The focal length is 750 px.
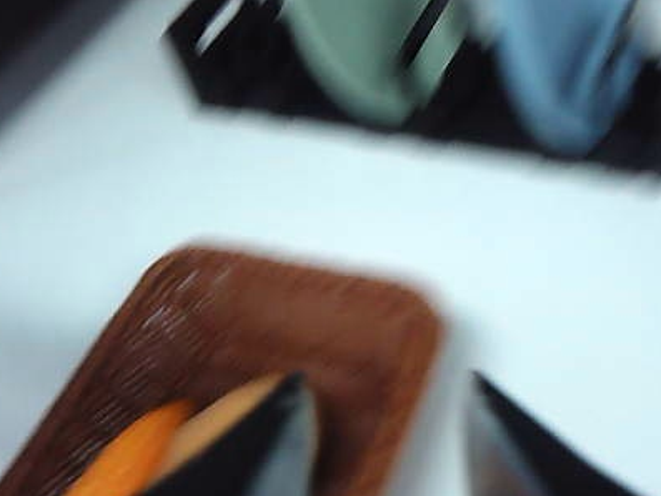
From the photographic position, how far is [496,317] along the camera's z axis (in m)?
0.459

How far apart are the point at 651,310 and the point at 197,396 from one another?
0.913 ft

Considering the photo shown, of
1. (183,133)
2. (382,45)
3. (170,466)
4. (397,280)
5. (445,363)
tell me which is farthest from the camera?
(183,133)

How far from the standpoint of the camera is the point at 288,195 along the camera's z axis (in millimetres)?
568

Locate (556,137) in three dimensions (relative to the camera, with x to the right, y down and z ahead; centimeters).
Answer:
(15.9, -7.8, 51.9)

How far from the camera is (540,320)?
1.478 ft

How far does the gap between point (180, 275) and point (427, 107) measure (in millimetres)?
220

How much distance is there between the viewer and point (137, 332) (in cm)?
44.4

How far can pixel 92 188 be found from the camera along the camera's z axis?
0.628m

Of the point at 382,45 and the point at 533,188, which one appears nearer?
the point at 533,188

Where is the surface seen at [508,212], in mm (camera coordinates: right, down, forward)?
(123, -25, 509)

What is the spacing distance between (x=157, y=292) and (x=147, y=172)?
197 millimetres

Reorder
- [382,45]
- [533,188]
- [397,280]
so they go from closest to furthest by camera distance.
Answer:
[397,280], [533,188], [382,45]

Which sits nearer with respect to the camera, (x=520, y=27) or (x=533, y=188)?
(x=520, y=27)

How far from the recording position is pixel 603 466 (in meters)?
0.387

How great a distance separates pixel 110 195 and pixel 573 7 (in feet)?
1.245

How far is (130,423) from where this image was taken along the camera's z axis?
17.25 inches

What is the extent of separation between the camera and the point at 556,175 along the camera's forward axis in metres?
0.519

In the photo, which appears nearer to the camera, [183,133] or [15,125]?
[183,133]

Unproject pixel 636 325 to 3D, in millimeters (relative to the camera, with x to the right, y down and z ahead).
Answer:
(181, 46, 432)

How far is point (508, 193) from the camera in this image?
1.701 ft

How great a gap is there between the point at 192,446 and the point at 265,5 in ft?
1.236

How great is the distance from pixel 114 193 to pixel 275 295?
23.2 cm
